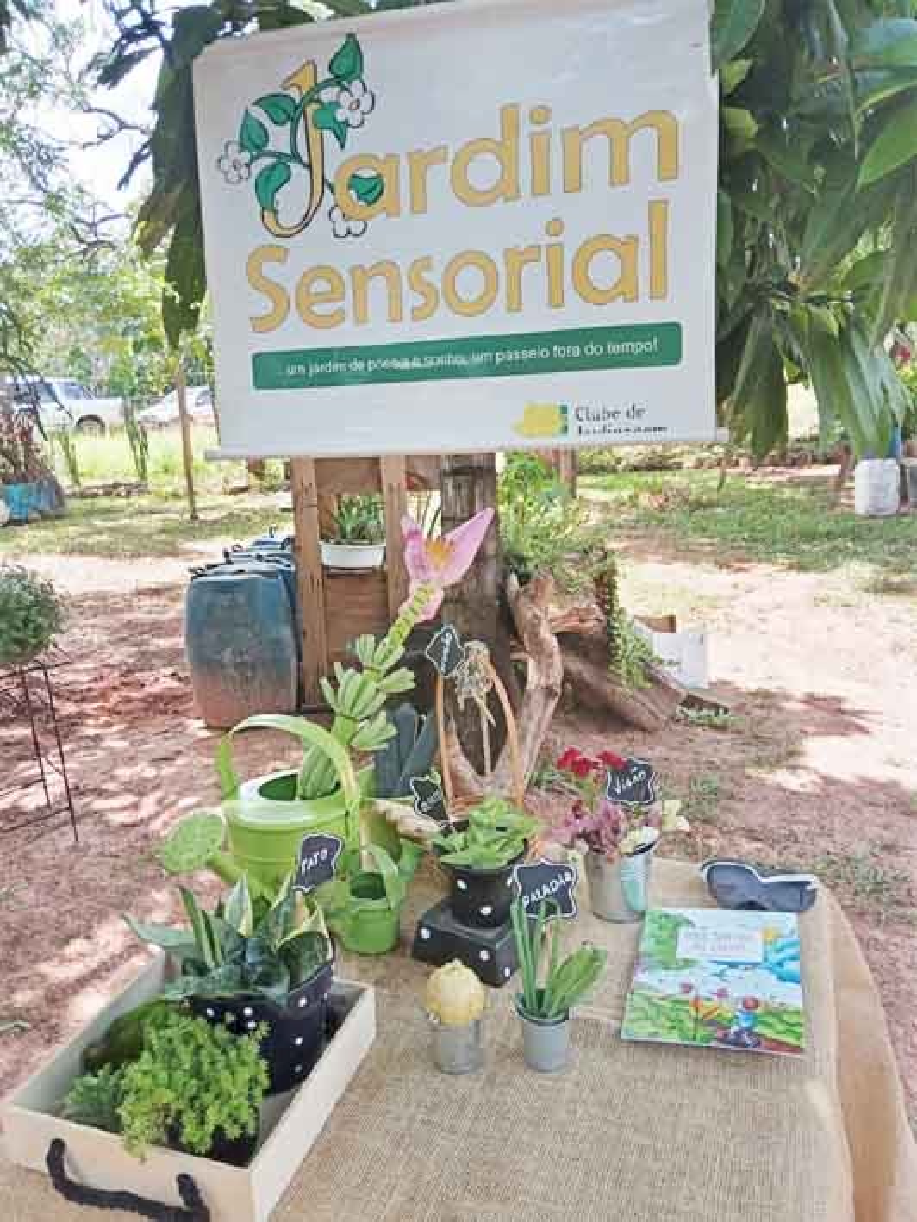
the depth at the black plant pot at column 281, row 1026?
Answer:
1.533 meters.
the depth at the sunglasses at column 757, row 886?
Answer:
1.925 meters.
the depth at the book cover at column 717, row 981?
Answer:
1.737 meters.
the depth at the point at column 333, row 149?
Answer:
1.925 meters.
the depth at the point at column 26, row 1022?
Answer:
2.720 meters.
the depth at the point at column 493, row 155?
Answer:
1.876 meters.
